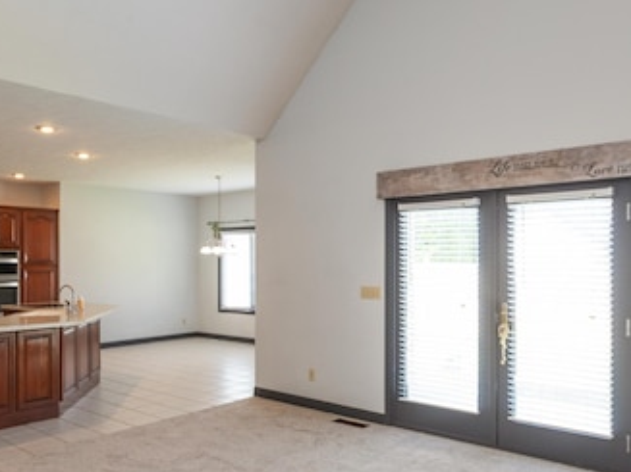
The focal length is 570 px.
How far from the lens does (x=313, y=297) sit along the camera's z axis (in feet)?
18.5

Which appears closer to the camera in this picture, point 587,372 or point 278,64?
point 587,372

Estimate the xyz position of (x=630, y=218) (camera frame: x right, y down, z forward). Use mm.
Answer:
(2103, -111, 4055)

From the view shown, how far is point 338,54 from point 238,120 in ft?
3.74

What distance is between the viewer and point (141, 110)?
4.73 m

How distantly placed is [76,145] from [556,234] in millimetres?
4769

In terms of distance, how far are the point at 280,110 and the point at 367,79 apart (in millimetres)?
1030

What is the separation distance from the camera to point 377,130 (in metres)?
5.24

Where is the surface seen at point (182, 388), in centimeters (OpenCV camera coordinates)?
(-158, 179, 648)

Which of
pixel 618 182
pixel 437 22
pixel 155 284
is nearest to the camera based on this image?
pixel 618 182

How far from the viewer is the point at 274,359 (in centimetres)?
594

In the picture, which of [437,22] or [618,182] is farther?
[437,22]

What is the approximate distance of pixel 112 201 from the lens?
9.44 m

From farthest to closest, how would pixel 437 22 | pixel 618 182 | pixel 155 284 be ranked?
pixel 155 284 → pixel 437 22 → pixel 618 182

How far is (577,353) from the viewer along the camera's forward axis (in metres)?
4.25

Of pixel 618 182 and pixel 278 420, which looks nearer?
pixel 618 182

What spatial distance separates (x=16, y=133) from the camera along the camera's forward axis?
537 centimetres

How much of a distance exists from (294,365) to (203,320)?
17.9 feet

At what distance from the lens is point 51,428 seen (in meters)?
4.84

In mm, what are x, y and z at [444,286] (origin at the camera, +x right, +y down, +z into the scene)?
(1065, 428, 4884)

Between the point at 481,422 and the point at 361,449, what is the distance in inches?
39.1

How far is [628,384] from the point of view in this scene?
4.02 meters

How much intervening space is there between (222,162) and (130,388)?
3.05m
